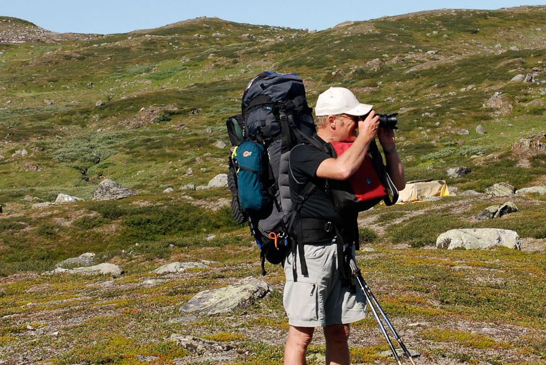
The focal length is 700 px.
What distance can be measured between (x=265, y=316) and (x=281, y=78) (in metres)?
11.7

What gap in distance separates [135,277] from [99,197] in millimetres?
34119

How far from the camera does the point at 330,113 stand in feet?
28.9

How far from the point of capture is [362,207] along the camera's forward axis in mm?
8676

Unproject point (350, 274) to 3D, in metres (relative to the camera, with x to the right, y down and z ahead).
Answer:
(1.00, 1.18, 8.85)

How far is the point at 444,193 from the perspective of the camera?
49316mm

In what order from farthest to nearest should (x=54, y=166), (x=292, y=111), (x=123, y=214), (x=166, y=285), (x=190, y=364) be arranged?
(x=54, y=166), (x=123, y=214), (x=166, y=285), (x=190, y=364), (x=292, y=111)

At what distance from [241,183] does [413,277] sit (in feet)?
53.3

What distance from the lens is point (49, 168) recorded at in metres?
79.1

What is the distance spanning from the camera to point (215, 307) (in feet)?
67.4

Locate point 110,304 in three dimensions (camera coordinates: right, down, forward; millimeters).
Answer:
(-5191, 3916, 22981)

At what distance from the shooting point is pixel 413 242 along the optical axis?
35.9 m

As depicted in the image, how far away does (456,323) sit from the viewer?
17808 mm

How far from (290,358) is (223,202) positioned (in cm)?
4495

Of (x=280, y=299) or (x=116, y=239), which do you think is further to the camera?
(x=116, y=239)

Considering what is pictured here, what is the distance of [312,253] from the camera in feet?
28.8

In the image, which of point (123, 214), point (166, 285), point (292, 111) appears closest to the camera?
point (292, 111)

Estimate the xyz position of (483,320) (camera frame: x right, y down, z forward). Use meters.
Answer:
(5.64, 3.70, 18.34)

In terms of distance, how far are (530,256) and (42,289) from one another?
803 inches

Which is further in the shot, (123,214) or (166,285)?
(123,214)

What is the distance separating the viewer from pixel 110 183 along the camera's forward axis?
63.1m

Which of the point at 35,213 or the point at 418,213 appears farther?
the point at 35,213

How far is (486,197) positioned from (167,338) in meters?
31.2
